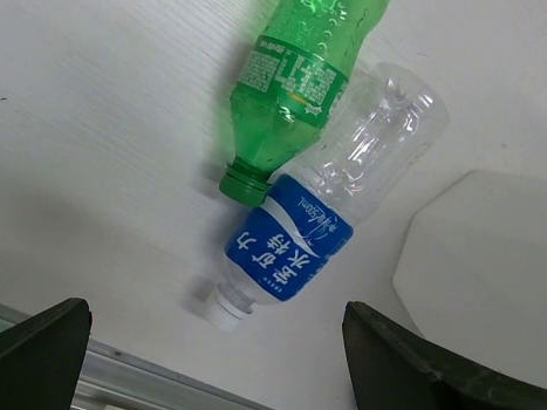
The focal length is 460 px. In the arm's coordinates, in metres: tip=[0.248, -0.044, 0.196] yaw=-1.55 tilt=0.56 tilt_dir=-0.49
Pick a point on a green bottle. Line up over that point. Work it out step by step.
Green bottle: at (300, 63)
Going straight down, the gripper lands at: (144, 178)
Error right in the picture ~ 0.085 m
Error up in the picture ~ 0.073 m
Picture right, in the arm's axes = (cos(yaw), sin(yaw)) = (cos(-1.55), sin(-1.55)) = (0.021, -1.000)
Picture up, in the arm's axes = (-sin(yaw), cos(yaw)) = (1.000, 0.021)
Move = error right * picture right + error up * picture up = 0.085 * (0.021, -1.000) + 0.073 * (1.000, 0.021) = (0.075, -0.083) m
New position = tip + move = (0.248, -0.044) + (0.075, -0.083) = (0.323, -0.127) m
Length of the move = sqrt(0.075**2 + (-0.083)**2) = 0.112 m
Already lined up (within 0.02 m)? 0.112 >= 0.02, so no
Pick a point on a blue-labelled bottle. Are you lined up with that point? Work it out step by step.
Blue-labelled bottle: at (388, 120)
Going straight down, the gripper lands at: (144, 178)
Error right in the picture ~ 0.149 m
Error up in the picture ~ 0.041 m
Picture right, in the arm's axes = (cos(yaw), sin(yaw)) = (cos(-1.55), sin(-1.55)) = (0.021, -1.000)
Picture up, in the arm's axes = (-sin(yaw), cos(yaw)) = (1.000, 0.021)
Move = error right * picture right + error up * picture up = 0.149 * (0.021, -1.000) + 0.041 * (1.000, 0.021) = (0.044, -0.148) m
New position = tip + move = (0.248, -0.044) + (0.044, -0.148) = (0.292, -0.192) m
Length of the move = sqrt(0.044**2 + (-0.148)**2) = 0.154 m
Lined up (within 0.02 m)? 0.154 >= 0.02, so no
